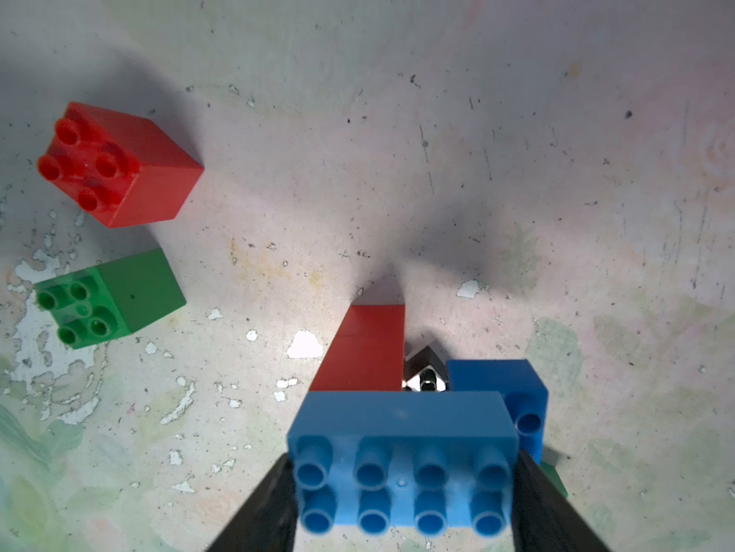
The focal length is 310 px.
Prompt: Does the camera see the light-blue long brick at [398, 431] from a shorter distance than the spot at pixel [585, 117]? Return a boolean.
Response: True

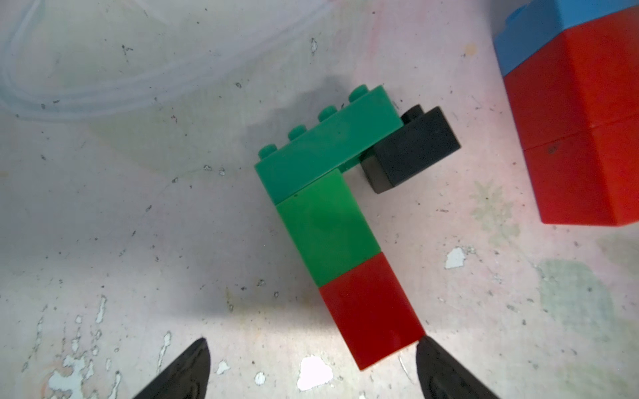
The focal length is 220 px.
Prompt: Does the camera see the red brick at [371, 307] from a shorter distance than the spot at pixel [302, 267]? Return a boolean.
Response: True

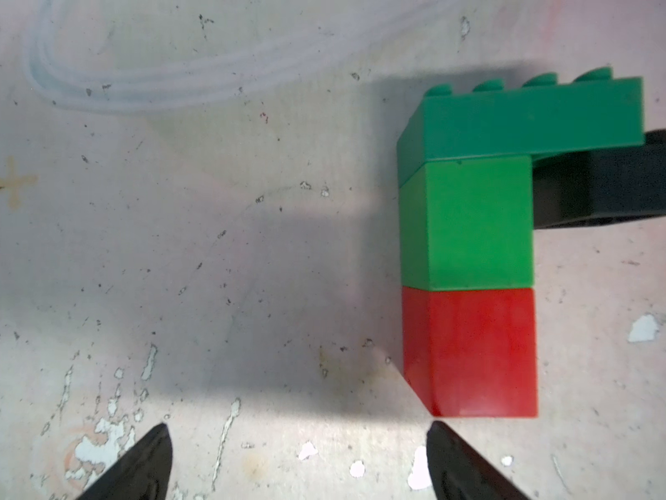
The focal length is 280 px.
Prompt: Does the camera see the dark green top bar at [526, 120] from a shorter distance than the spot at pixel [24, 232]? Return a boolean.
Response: True

